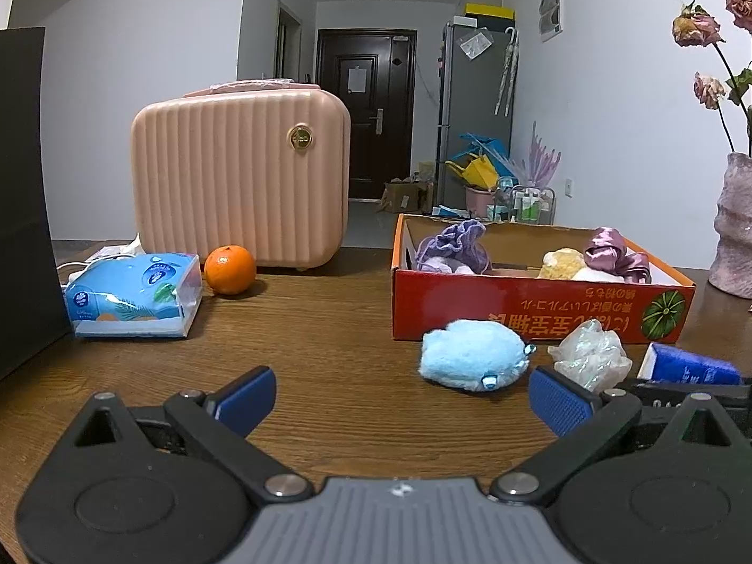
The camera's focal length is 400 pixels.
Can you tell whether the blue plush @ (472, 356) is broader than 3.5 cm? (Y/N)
Y
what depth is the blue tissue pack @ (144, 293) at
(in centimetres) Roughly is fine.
around 32 cm
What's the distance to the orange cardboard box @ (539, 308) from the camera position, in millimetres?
around 352 mm
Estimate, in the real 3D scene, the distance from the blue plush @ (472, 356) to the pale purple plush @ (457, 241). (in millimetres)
around 154 mm
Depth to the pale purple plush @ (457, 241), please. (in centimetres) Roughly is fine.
around 41 cm
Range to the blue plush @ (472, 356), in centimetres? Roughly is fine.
around 29 cm
